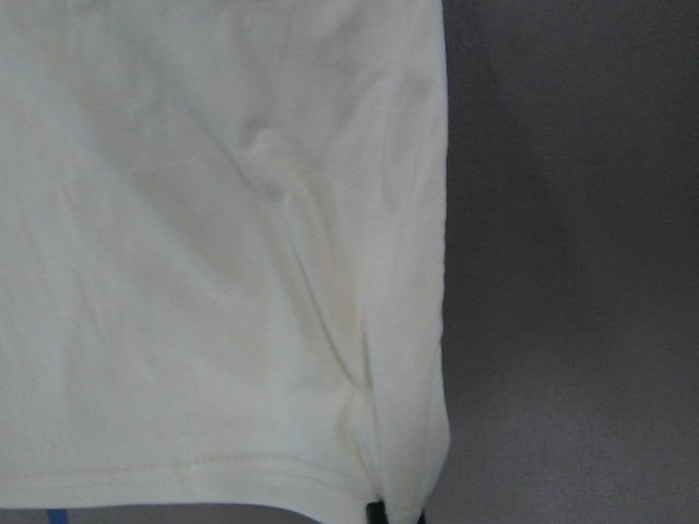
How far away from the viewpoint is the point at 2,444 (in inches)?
9.05

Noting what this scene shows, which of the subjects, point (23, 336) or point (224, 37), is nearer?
point (224, 37)

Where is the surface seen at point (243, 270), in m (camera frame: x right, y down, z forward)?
(-0.043, 0.004, 0.199)

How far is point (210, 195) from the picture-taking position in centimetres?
19.7

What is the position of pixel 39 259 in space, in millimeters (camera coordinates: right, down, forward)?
(-131, 0, 213)

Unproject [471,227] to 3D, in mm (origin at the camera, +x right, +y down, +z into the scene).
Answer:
(45, -12, 189)

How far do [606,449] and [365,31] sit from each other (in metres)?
0.184

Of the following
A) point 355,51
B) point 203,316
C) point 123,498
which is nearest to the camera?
point 355,51

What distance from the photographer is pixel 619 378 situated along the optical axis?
7.60 inches

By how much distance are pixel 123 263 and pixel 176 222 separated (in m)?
0.031

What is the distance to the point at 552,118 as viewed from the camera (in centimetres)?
17.9

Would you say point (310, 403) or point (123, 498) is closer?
point (310, 403)

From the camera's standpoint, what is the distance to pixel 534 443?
0.663ft

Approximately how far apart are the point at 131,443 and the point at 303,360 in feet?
0.300

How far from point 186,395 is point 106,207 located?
84 mm

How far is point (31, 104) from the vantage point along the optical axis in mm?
200

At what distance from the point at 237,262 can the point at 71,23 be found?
4.35 inches

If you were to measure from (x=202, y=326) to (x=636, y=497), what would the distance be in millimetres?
187

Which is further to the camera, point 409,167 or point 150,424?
point 150,424

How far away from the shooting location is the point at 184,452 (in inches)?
8.61

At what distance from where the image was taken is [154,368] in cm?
21.4

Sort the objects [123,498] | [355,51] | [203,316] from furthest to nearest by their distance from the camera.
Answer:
1. [123,498]
2. [203,316]
3. [355,51]

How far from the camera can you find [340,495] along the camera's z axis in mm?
197
